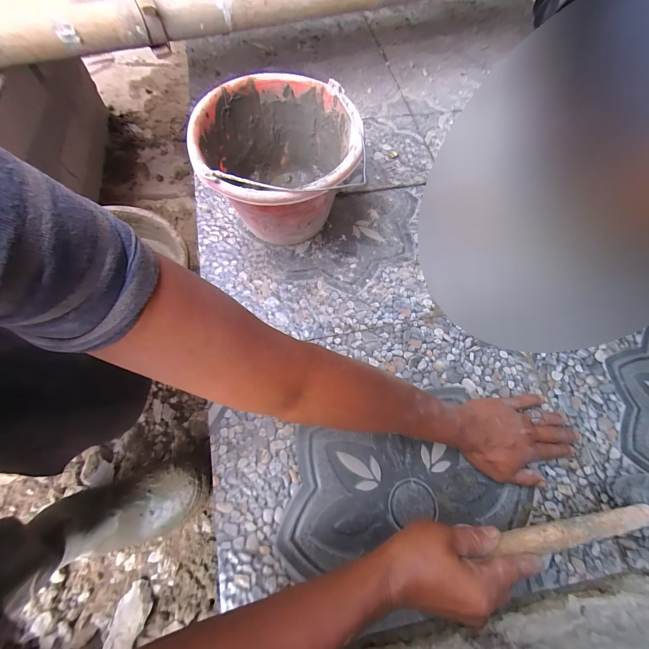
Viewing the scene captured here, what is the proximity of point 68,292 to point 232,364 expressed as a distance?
103 millimetres

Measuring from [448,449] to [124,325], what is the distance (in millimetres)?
414

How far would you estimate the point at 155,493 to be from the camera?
1.479 feet

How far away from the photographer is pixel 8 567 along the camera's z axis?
266 millimetres

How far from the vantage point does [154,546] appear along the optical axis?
0.465 metres

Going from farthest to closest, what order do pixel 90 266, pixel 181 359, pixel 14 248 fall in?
pixel 181 359
pixel 90 266
pixel 14 248

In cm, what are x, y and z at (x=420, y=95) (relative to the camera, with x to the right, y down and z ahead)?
(22.4, -53.3, 66.9)

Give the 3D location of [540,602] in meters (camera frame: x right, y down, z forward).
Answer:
(0.255, 0.328, 0.340)

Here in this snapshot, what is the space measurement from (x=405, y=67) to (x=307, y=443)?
33.47 inches

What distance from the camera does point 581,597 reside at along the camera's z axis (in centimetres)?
33.2

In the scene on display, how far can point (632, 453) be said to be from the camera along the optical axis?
1.327 feet

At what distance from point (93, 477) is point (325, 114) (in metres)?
0.719

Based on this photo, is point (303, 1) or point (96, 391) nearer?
point (96, 391)

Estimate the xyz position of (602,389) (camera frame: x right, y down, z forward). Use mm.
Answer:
(425, 99, 440)

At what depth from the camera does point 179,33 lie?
48.5 cm

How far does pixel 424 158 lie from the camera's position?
0.599 m

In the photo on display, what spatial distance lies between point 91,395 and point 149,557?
0.344 metres

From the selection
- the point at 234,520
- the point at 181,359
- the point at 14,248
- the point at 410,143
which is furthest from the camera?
the point at 410,143

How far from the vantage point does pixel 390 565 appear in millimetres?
258

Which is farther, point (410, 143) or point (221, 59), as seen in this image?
point (221, 59)

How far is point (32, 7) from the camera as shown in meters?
0.441

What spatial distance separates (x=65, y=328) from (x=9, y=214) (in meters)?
0.066

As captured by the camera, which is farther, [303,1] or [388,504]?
[303,1]
